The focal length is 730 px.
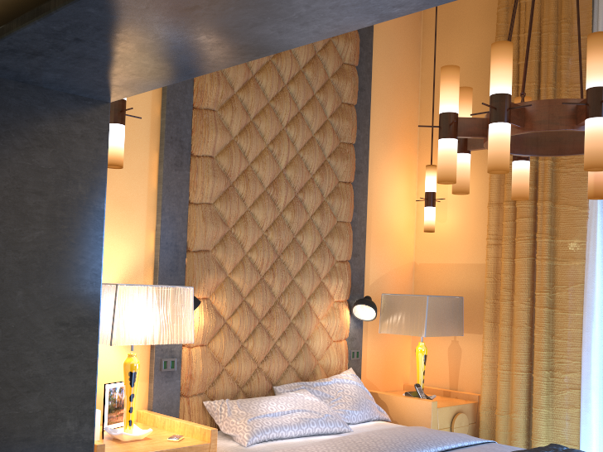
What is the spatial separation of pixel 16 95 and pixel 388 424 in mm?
3497

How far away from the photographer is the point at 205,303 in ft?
14.7

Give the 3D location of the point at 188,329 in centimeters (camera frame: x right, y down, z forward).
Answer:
(-59, 54, 378)

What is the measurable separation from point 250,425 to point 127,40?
2723 mm

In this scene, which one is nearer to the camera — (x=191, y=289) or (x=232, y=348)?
(x=191, y=289)

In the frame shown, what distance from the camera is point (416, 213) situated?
245 inches

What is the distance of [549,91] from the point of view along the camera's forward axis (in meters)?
5.28

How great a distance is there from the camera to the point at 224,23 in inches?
74.4

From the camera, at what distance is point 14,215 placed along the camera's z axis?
2.46m

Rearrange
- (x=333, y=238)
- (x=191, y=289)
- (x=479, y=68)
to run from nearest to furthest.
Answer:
(x=191, y=289), (x=333, y=238), (x=479, y=68)

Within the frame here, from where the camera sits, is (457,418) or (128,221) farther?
(457,418)

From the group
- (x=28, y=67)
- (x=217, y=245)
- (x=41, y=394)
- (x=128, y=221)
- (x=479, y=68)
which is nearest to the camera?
(x=28, y=67)

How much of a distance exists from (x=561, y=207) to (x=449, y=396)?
5.54 feet

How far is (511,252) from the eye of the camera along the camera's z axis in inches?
211

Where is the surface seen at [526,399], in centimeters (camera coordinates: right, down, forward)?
(158, 122, 517)

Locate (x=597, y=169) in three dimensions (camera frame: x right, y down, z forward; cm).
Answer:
(116, -22, 295)

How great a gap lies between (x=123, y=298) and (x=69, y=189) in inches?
39.9

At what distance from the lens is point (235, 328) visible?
4.66 metres

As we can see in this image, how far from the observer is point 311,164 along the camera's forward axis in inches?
205

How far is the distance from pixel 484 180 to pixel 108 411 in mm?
3391

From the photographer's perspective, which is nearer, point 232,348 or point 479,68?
point 232,348

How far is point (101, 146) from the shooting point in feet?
8.90

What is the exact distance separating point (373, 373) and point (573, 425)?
151 cm
